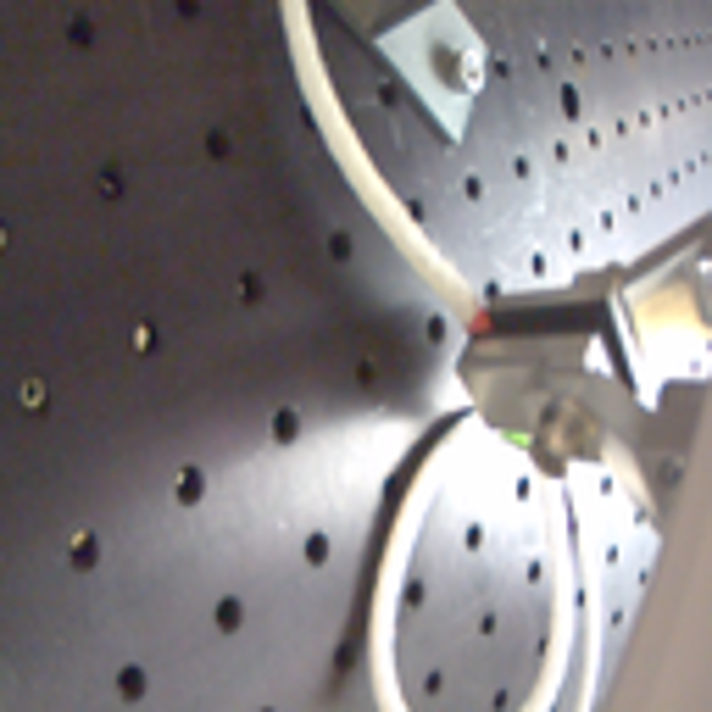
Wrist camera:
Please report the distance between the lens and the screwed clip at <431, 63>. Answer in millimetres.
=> Somewhere near 151 mm.
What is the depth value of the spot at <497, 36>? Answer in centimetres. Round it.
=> It's about 17 cm away.
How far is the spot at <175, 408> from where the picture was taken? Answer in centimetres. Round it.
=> Looks like 12 cm.
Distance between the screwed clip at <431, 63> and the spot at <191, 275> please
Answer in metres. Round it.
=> Roughly 0.08 m.
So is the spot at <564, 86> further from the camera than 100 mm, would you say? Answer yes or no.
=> yes
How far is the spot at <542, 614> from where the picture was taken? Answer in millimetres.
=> I'd say 192 mm.
